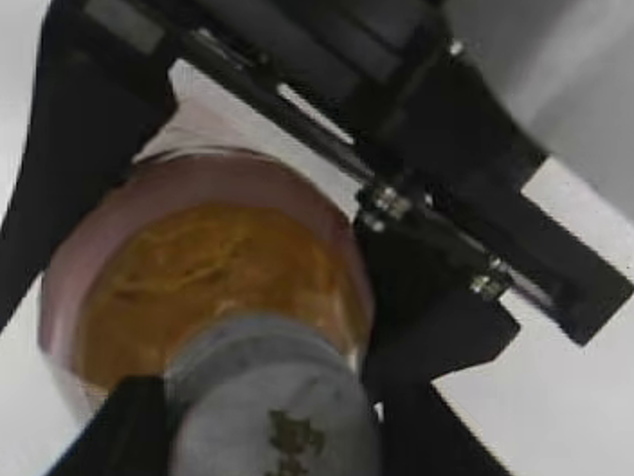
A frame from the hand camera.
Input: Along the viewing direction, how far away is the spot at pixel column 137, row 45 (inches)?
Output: about 6.2 in
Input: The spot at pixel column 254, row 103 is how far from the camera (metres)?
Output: about 0.174 m
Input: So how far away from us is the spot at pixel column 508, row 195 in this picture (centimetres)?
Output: about 17.1 cm
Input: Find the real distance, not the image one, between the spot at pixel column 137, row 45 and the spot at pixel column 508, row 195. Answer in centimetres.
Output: about 7.4 cm
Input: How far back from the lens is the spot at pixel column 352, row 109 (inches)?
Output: about 5.7 in
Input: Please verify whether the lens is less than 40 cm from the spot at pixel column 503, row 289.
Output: yes
